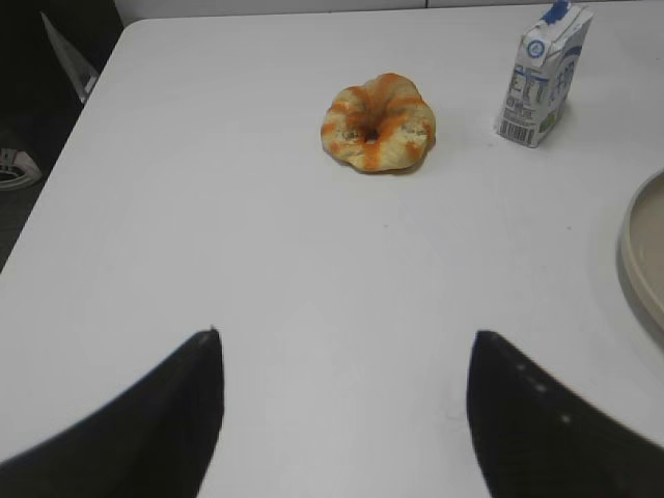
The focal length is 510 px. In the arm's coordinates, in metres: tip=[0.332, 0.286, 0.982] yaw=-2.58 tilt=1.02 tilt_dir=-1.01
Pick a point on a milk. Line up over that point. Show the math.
Milk: at (550, 47)
Going straight down, the gripper lands: below the picture
Error right in the picture ≈ 0.172 m
Error up in the picture ≈ 0.326 m
Picture right, in the arm's axes = (cos(yaw), sin(yaw)) = (cos(-2.58), sin(-2.58)) = (-0.846, -0.533)
Picture up, in the arm's axes = (-sin(yaw), cos(yaw)) = (0.533, -0.846)
Move = error right · picture right + error up · picture up = 0.172 · (-0.846, -0.533) + 0.326 · (0.533, -0.846) = (0.028, -0.367) m
Target = tip + move = (0.332, 0.286) + (0.028, -0.367) = (0.360, -0.081) m
Length of the move = √(0.028² + (-0.367)²) = 0.368 m
Lined up before moving (within 0.02 m)? 0.368 ≥ 0.02, so no
